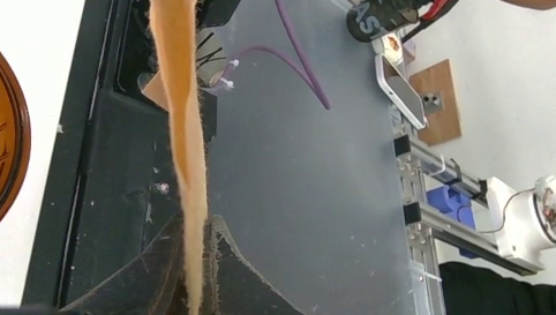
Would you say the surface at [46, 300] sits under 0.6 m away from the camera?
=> Yes
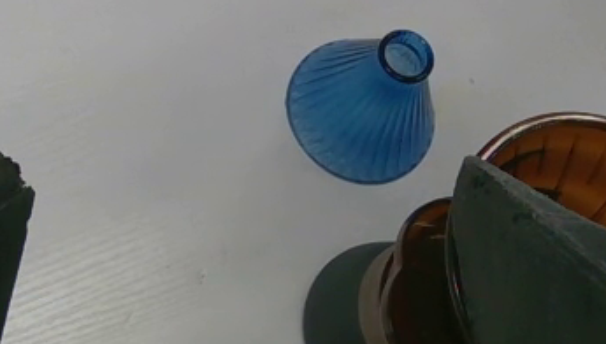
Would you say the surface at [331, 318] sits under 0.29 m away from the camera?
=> No
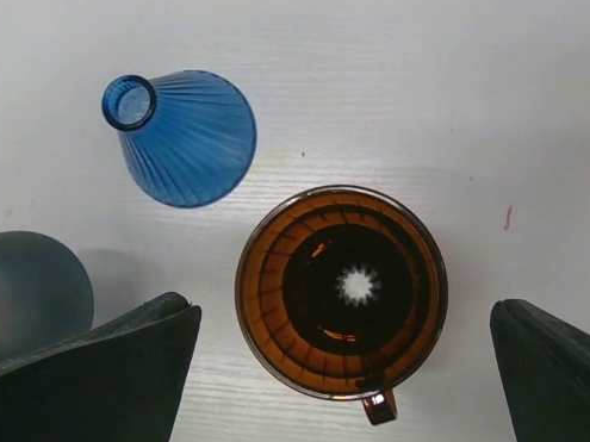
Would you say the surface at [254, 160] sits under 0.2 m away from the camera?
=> No
